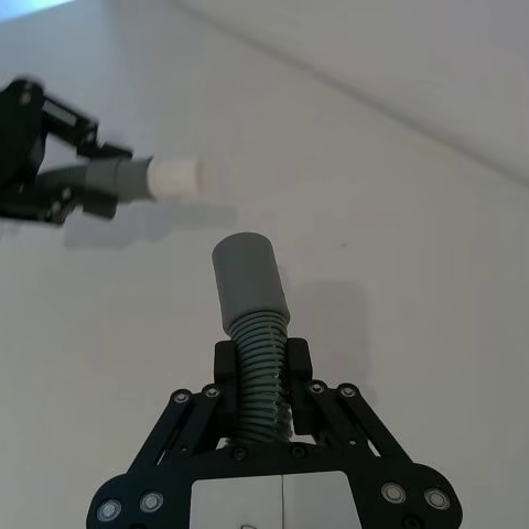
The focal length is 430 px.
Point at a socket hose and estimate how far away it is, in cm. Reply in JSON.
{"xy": [248, 270], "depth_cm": 17.8}
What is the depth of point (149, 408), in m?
0.29
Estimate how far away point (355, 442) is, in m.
0.13
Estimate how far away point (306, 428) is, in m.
0.15
